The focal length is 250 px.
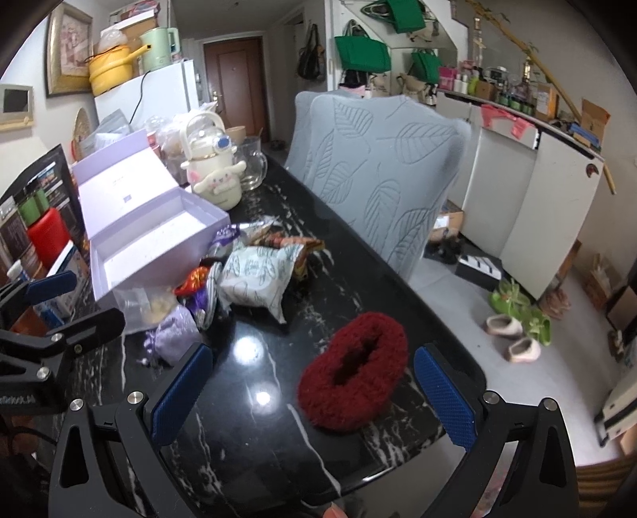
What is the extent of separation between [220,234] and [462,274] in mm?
1396

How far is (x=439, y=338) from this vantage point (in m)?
0.23

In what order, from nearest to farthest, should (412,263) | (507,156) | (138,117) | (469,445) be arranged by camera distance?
(469,445) < (412,263) < (138,117) < (507,156)

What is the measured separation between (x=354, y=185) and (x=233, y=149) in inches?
10.01

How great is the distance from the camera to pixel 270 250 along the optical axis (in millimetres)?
271

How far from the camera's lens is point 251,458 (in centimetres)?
15.5

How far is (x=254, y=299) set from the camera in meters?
0.24

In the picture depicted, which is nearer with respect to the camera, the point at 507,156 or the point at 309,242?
the point at 309,242

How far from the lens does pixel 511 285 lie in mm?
1109

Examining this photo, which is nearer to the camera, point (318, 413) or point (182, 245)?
point (318, 413)

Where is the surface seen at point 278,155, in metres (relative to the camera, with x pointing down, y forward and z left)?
(-1.591, 3.078, 0.474)

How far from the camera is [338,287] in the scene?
0.29 metres

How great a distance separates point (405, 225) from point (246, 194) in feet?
1.08

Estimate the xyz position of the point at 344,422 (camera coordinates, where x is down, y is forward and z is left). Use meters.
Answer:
(0.106, 0.149, -0.022)

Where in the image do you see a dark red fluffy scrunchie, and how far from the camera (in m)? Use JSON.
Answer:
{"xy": [353, 371], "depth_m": 0.178}

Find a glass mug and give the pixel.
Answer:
(253, 163)

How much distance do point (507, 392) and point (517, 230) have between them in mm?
883

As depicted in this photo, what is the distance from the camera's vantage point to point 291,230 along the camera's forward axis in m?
0.38

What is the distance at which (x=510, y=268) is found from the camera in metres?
1.16
